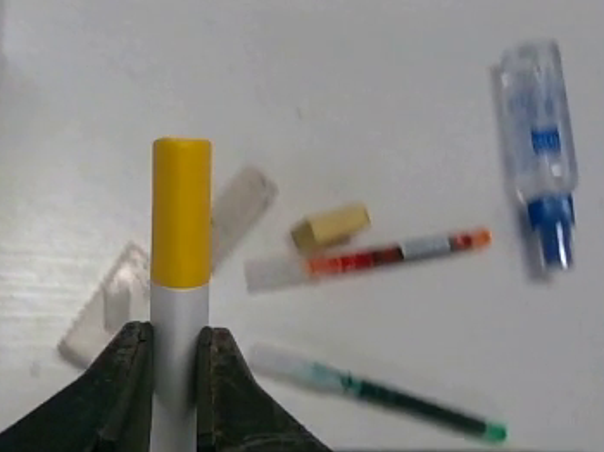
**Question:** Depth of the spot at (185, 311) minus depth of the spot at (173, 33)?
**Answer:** -21.4 cm

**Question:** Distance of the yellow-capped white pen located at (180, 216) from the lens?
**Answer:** 13.1 cm

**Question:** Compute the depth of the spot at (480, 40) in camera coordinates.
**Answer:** 43.4 cm

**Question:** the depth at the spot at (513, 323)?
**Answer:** 38.6 cm

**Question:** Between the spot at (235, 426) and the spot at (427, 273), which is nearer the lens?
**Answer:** the spot at (235, 426)

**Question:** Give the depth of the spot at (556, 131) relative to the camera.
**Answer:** 39.5 cm

